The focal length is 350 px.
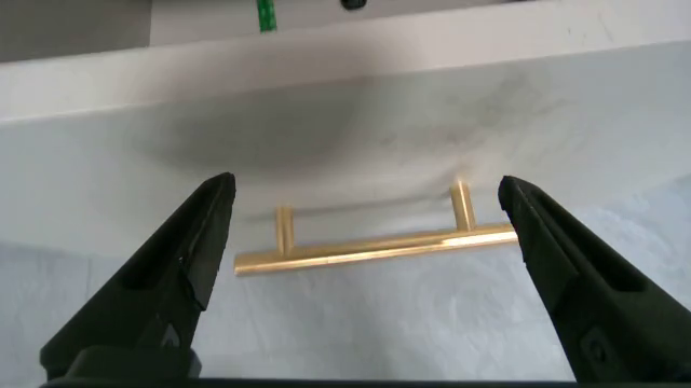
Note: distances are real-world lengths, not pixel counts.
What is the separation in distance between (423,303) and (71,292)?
2.166 feet

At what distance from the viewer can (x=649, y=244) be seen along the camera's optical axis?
595mm

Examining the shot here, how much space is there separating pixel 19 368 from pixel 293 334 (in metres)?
0.507

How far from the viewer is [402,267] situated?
62.7 centimetres

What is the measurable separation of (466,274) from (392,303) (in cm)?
13.9

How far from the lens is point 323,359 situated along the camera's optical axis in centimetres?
60.0

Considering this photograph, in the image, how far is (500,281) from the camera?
23.89 inches

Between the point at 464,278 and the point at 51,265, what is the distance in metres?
0.783

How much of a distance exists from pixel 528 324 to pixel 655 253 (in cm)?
24.7

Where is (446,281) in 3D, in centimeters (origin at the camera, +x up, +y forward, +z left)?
(-15.5, 61.5, -17.5)

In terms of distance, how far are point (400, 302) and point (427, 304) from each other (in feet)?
0.151

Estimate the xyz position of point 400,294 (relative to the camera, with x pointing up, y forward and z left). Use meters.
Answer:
(-0.178, 0.619, -0.095)

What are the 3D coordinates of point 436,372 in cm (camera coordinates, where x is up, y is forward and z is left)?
(-29.3, 57.6, -14.9)

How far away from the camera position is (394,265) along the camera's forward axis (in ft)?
2.064

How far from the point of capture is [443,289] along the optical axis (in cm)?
61.3

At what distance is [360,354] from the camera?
601 mm

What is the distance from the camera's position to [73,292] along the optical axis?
2.209ft

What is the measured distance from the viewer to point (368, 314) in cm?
61.7
